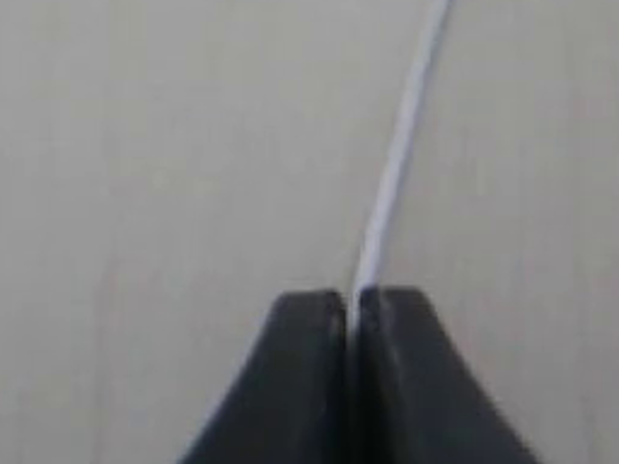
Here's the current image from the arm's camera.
### How far does the camera sit from the spot at pixel (x=346, y=170)?
0.138 m

### How far from the camera would you say the spot at pixel (x=339, y=85) is?
0.138 m

### Given the spot at pixel (x=448, y=438) and the spot at pixel (x=78, y=39), return the one closer to the camera.
the spot at pixel (x=448, y=438)

